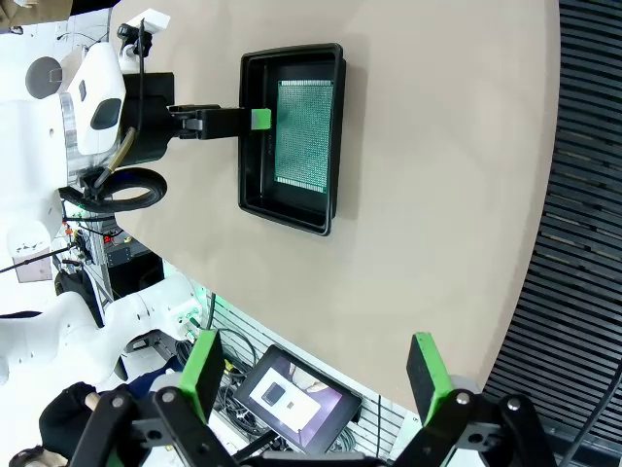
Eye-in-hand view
(1) What distance separates point (509, 225) from the camera?
Solution: The camera sees point (509, 225) at a depth of 255 mm.
(2) How far away does point (422, 250) sit from the point where this was shot?
Solution: Looking through the camera, point (422, 250) is about 315 mm away.
(3) Which sits further from the lens, point (335, 127) or point (104, 155)?
Solution: Of point (104, 155) and point (335, 127), the one farther from the camera is point (335, 127).
(4) Between point (422, 250) and point (320, 20), how far is it?
Solution: Taking depth into account, point (320, 20) and point (422, 250) are 256 mm apart.
(5) From this vantage point, how far off is point (462, 237)?
Solution: Point (462, 237) has a depth from the camera of 286 mm.
(6) please estimate depth for point (361, 102)
Solution: The image puts point (361, 102) at a depth of 313 mm.
(7) Report the point-to-point distance between point (361, 102) and point (462, 237).
Solution: The distance separating point (361, 102) and point (462, 237) is roughly 157 mm.
(8) Tell me if point (320, 20) is beyond 600 mm from the camera. (Y/N)
Solution: N
